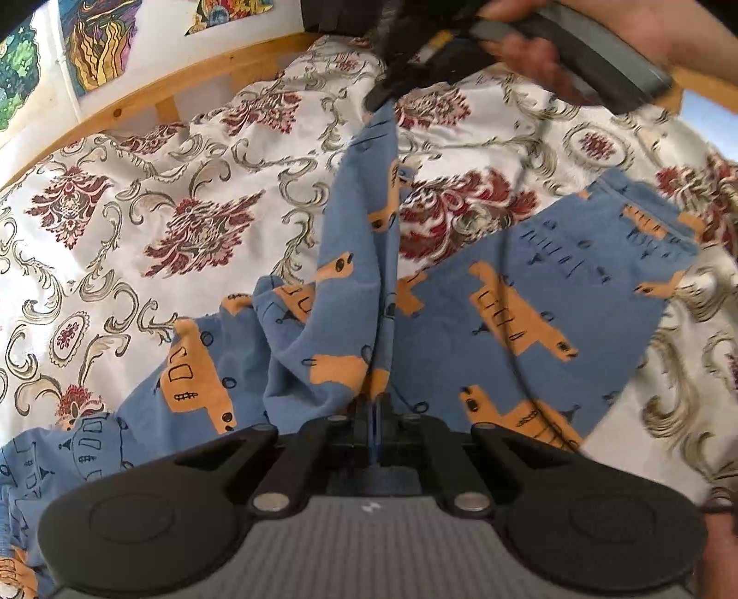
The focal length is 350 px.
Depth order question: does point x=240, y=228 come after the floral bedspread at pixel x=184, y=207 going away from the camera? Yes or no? no
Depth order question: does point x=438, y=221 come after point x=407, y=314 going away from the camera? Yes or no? yes
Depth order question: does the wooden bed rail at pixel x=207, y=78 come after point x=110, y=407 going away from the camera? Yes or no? yes
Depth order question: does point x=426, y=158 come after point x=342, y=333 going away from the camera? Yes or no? yes
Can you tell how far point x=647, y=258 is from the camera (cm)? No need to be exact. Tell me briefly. Roughly 22 centimetres.
